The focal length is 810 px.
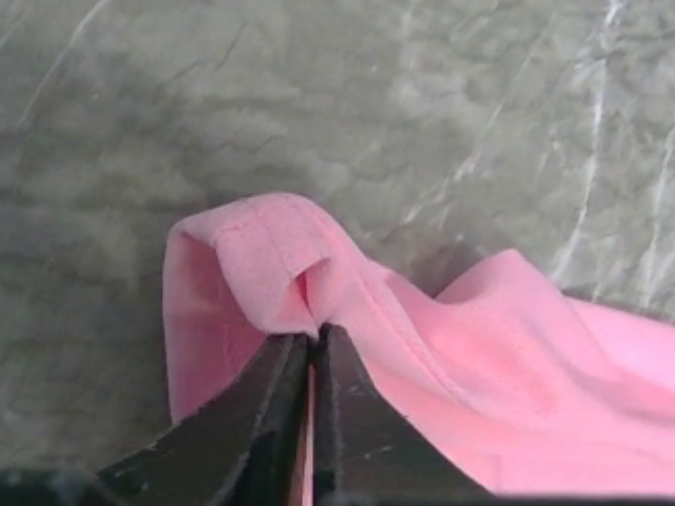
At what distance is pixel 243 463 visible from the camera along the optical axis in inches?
3.25

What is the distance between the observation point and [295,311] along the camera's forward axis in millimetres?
153

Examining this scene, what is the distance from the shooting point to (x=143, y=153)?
0.16 meters

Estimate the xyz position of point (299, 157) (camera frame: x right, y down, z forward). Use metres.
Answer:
(-0.008, -0.021, 0.176)

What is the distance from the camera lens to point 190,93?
0.16 meters

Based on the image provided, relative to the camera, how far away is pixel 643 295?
24.6 cm

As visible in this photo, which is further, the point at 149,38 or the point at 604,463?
the point at 604,463

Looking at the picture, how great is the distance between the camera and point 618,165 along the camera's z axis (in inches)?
9.06

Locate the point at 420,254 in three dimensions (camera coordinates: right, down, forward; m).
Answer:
(0.020, 0.000, 0.198)

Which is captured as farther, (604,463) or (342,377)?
(604,463)

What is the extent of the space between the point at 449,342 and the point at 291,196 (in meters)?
0.06

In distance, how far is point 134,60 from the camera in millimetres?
154

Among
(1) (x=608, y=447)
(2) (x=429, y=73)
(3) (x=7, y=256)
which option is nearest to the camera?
(3) (x=7, y=256)

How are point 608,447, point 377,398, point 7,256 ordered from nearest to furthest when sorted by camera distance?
point 377,398
point 7,256
point 608,447

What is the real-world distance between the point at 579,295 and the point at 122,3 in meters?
0.15

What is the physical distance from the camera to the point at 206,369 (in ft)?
0.55

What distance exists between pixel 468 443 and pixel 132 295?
0.10 m

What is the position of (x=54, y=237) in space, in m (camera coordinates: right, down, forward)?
(-0.053, -0.003, 0.152)

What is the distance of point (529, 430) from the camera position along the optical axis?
21.9cm

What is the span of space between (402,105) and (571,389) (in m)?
0.09

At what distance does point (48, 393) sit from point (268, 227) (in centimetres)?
5.3

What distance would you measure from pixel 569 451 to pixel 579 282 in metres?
0.05

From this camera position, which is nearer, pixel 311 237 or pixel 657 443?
pixel 311 237
